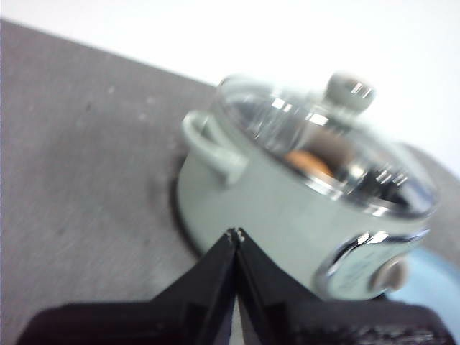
- Suppose a laser rangefinder on the camera measures both. Which reflection returns later, the orange-brown potato at <310, 160> or the steamer at <288, 208>?
= the orange-brown potato
- To centre the orange-brown potato at <310, 160>, which direction would be counterproductive to pan, left or right?
= left
- Starting from the centre of the picture, which direction leads toward the orange-brown potato at <310, 160>, left or right?
= right
